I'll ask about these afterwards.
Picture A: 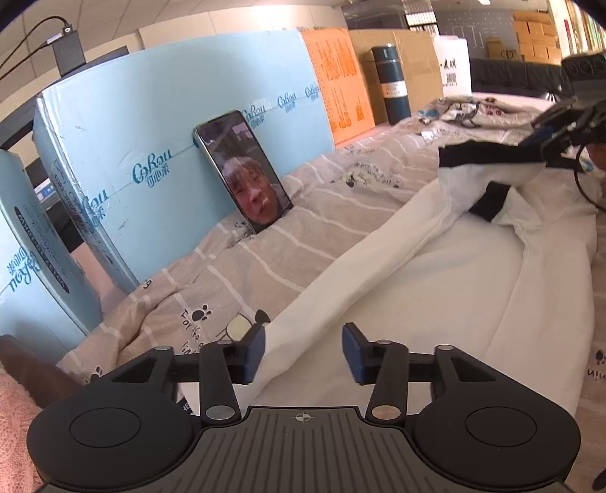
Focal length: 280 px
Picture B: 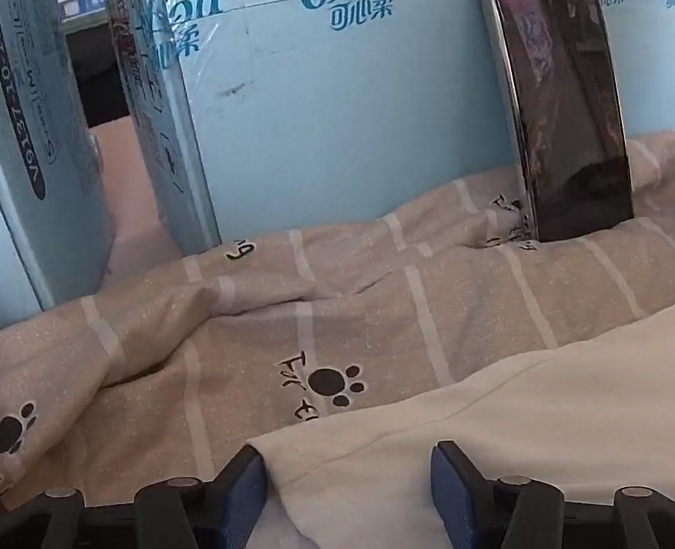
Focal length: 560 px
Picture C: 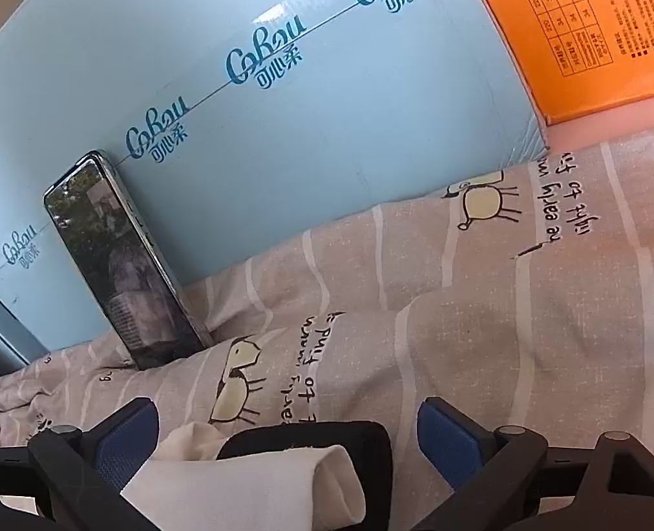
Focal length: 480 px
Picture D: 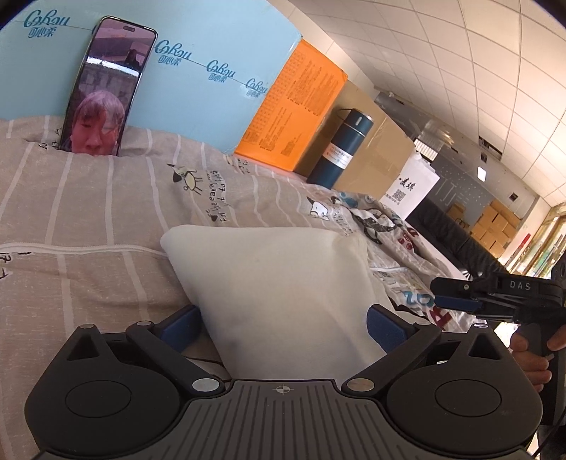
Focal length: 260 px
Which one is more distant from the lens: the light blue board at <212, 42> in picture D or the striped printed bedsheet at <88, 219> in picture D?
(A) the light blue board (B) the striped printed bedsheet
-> A
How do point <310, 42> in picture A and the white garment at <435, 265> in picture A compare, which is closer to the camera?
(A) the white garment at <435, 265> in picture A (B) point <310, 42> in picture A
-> A
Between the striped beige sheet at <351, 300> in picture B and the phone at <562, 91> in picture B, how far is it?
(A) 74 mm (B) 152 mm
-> B
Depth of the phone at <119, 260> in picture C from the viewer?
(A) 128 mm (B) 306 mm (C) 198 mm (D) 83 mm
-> B
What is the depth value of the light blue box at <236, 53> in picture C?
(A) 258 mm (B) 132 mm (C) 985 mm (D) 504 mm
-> A
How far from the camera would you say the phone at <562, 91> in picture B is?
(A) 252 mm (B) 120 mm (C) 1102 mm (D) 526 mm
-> A
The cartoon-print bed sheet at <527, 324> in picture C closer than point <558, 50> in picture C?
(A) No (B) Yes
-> B
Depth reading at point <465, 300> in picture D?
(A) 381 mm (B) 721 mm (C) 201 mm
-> C
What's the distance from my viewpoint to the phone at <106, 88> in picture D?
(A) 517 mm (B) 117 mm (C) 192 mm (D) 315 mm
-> C
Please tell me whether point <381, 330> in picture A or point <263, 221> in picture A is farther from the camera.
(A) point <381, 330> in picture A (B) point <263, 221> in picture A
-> B
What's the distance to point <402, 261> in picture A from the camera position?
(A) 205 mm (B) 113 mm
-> A
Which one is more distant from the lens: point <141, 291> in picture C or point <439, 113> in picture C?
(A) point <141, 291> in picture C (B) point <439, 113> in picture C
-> A
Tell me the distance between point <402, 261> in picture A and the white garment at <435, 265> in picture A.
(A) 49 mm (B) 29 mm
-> B
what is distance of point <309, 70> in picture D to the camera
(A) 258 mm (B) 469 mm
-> B
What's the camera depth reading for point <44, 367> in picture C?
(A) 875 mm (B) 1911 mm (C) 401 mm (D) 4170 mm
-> C
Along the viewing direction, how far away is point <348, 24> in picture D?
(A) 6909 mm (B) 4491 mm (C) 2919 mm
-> C
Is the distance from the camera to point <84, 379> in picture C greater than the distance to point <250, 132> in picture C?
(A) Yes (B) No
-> A
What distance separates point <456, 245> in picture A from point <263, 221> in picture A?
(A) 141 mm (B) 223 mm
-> B
